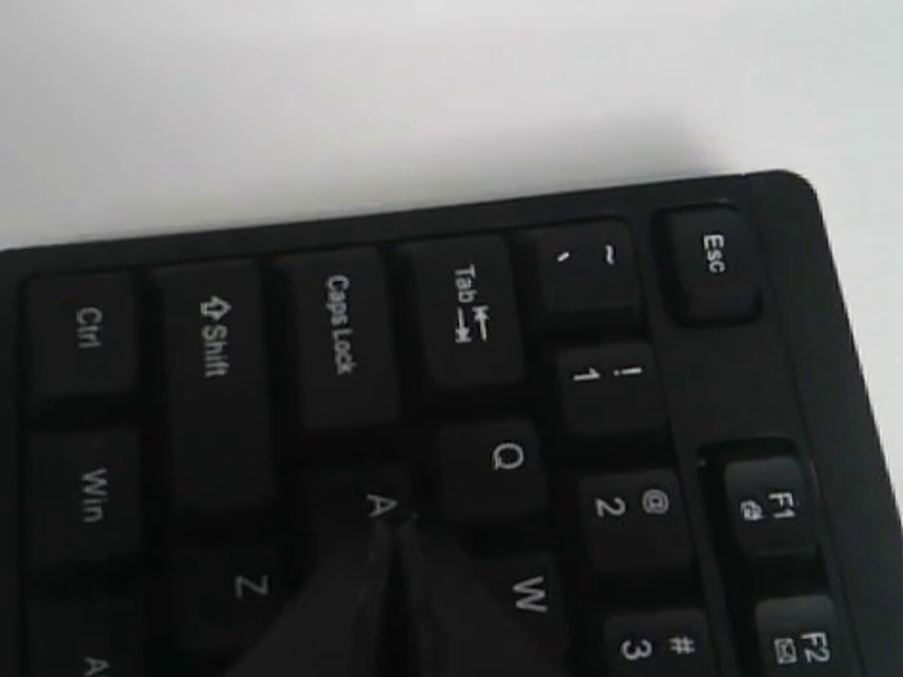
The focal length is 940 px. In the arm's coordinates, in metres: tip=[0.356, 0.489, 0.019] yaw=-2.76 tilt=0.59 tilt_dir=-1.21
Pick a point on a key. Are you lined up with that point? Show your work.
Key: pixel (219, 410)
Going straight down, the gripper lands at: (385, 627)
Error right in the picture: about -0.025 m
Error up in the picture: about 0.031 m
Picture right, in the arm's axes = (cos(yaw), sin(yaw)) = (cos(-2.76), sin(-2.76)) = (-0.928, -0.372)
Picture up, in the arm's axes = (-sin(yaw), cos(yaw)) = (0.372, -0.928)
Move = error right * picture right + error up * picture up = -0.025 * (-0.928, -0.372) + 0.031 * (0.372, -0.928) = (0.035, -0.019) m
Target = tip + move = (0.356, 0.489) + (0.035, -0.019) = (0.391, 0.470) m
Distance to move = sqrt(0.035^2 + (-0.019)^2) = 0.040 m
Lined up (within 0.02 m)? 0.040 >= 0.02, so no
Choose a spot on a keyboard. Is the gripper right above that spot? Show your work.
Keyboard: pixel (605, 381)
Going straight down, the gripper lands at: (385, 627)
Error right in the picture: about 0.030 m
Error up in the picture: about 0.035 m
Picture right, in the arm's axes = (cos(yaw), sin(yaw)) = (cos(-2.76), sin(-2.76)) = (-0.928, -0.372)
Picture up, in the arm's axes = (-sin(yaw), cos(yaw)) = (0.372, -0.928)
Move = error right * picture right + error up * picture up = 0.030 * (-0.928, -0.372) + 0.035 * (0.372, -0.928) = (-0.015, -0.044) m
Target = tip + move = (0.356, 0.489) + (-0.015, -0.044) = (0.341, 0.445) m
Distance to move = sqrt((-0.015)^2 + (-0.044)^2) = 0.046 m
Lined up (within 0.02 m)? 0.046 >= 0.02, so no
